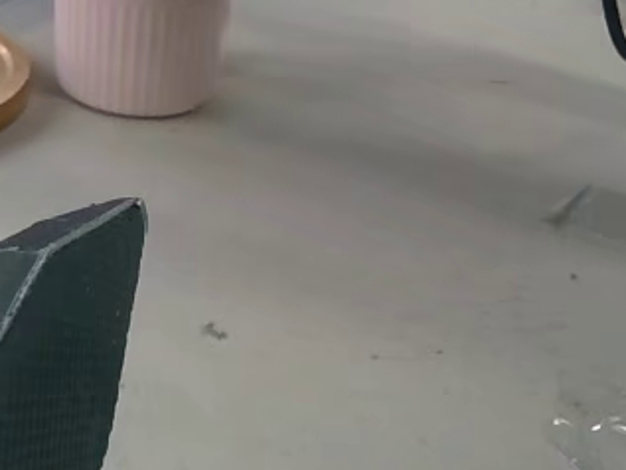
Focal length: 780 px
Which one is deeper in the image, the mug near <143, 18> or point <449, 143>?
Point <449, 143>

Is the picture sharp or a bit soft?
A bit soft

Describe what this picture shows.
A pale, slightly marked surface with a pink ribbed cup-like container at the top left, part of a round tan object beside it, a dark green angular piece at the lower left, and some clear plastic-like material on the right.

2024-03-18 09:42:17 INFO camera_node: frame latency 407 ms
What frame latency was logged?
The logged frame latency was 407 ms.

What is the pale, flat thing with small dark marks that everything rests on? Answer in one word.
Tabletop

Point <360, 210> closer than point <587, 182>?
Yes

